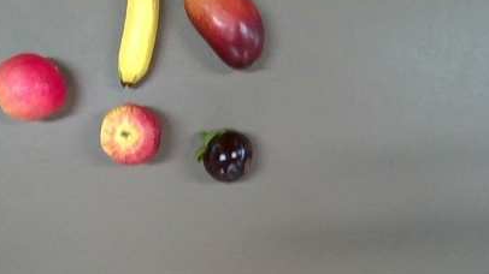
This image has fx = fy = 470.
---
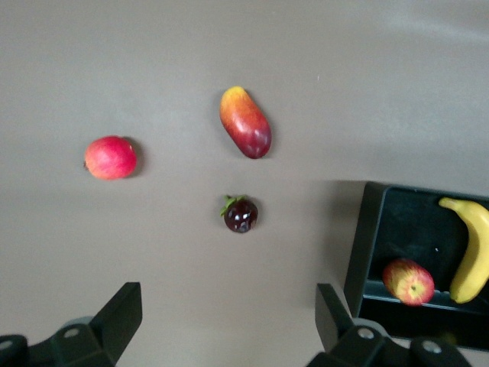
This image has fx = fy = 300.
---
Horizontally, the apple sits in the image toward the right.
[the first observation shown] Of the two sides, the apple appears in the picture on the left.
